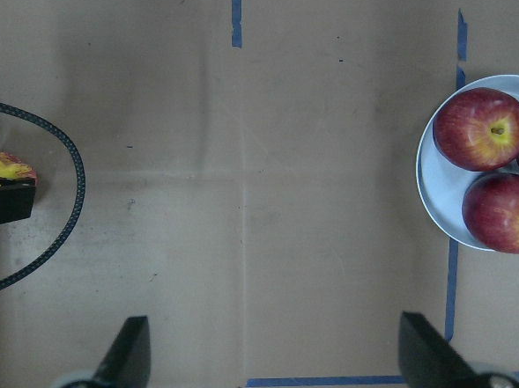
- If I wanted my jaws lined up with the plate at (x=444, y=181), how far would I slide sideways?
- right by 7.9 inches
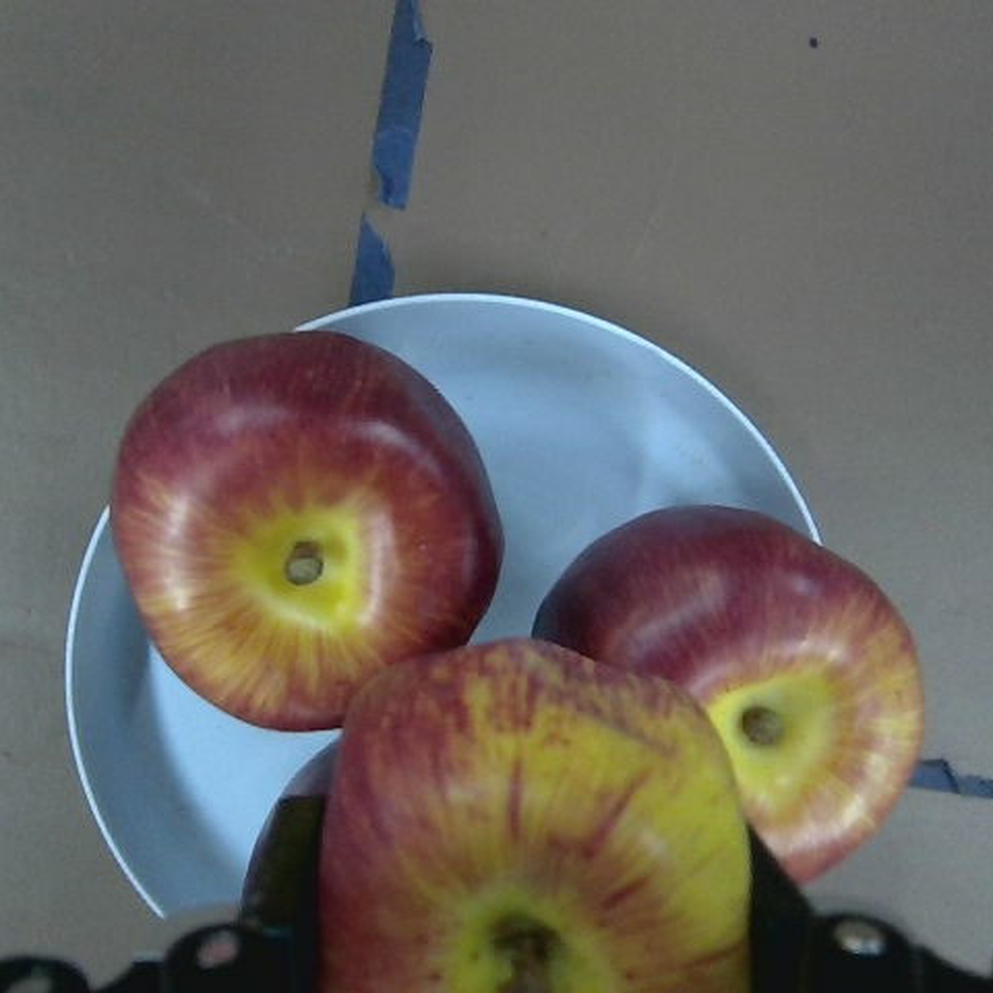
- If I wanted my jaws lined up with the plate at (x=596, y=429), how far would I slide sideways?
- right by 1.1 inches
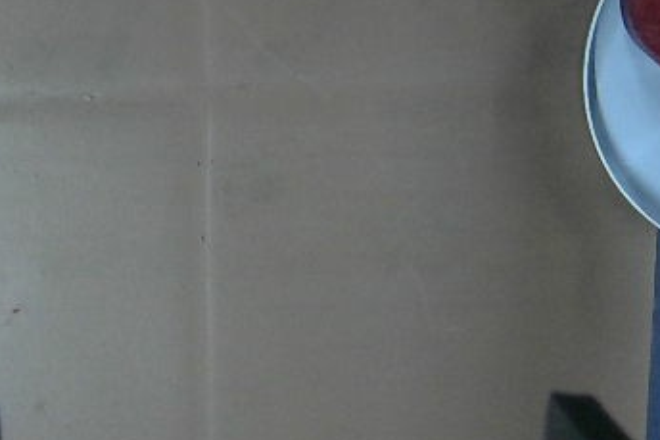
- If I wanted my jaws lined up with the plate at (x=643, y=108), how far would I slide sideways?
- right by 7.9 inches
